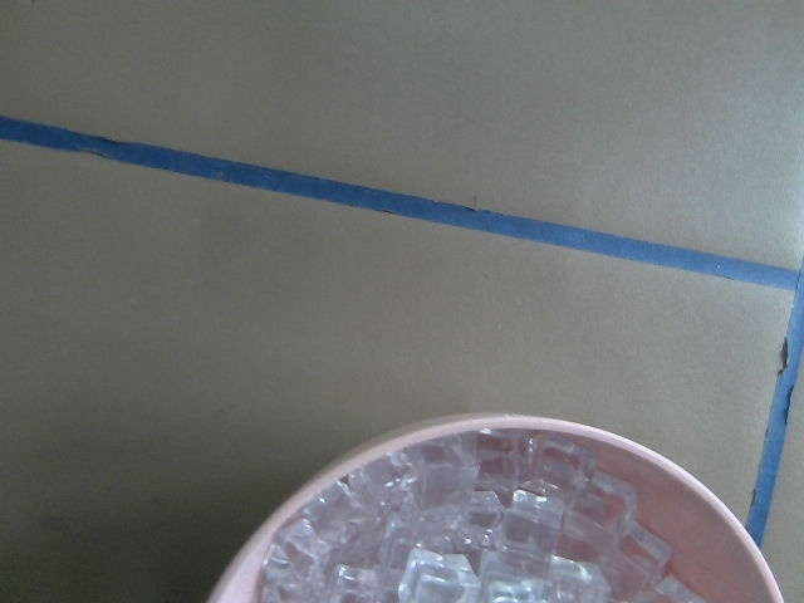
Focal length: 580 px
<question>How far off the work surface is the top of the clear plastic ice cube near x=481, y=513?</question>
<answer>5.3 cm</answer>
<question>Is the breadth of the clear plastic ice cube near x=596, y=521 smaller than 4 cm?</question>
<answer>yes</answer>
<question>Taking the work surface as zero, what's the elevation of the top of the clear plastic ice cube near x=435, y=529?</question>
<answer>5.3 cm</answer>
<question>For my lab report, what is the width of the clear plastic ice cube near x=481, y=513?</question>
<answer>1.5 cm</answer>
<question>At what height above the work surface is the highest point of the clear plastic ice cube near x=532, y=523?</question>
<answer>5.3 cm</answer>
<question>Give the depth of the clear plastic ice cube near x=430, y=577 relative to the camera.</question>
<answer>22.3 cm</answer>
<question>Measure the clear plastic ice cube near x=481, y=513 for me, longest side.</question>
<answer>2.3 cm</answer>
